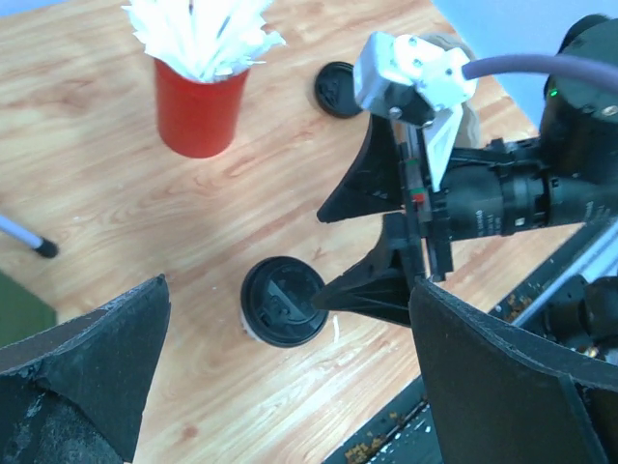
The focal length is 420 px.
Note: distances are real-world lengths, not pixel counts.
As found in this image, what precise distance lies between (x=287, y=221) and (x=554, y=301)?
415 millimetres

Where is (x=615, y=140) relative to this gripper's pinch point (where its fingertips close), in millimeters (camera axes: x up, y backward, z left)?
(58, -35, -139)

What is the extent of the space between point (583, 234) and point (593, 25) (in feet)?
2.076

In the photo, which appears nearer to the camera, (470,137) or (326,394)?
(326,394)

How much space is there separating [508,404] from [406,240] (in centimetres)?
13.9

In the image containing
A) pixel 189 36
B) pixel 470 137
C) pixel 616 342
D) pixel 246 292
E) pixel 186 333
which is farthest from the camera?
pixel 470 137

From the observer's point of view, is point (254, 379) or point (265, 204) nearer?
point (254, 379)

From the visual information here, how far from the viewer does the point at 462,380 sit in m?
0.105

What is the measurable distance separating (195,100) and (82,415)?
40.9cm

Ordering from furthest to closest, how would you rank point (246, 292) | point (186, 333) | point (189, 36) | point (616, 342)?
point (616, 342), point (186, 333), point (189, 36), point (246, 292)

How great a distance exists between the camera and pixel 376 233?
0.600 metres

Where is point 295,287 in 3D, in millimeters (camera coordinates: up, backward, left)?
(-54, -410, 13)

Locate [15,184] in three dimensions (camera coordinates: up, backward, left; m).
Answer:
(0.057, -0.478, 0.348)

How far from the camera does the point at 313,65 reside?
0.674m

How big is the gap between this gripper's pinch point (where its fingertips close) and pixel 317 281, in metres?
0.272

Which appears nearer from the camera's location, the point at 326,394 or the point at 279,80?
the point at 326,394

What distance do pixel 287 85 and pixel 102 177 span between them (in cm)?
30.4

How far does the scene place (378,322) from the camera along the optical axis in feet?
1.817

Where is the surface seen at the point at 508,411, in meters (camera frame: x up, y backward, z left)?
(-0.036, -0.083, -0.040)

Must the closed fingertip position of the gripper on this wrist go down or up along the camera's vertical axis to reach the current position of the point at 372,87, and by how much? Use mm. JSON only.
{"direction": "up", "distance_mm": 88}

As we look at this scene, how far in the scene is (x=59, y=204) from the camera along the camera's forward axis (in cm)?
48.6

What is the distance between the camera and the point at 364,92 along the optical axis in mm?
208

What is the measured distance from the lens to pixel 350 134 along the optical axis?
647 mm

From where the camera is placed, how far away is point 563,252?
2.271ft

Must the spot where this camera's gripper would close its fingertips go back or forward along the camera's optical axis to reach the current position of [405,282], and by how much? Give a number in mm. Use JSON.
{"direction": "forward", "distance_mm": 100}

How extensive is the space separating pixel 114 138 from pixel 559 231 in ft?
2.306

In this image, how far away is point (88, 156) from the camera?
20.33 inches
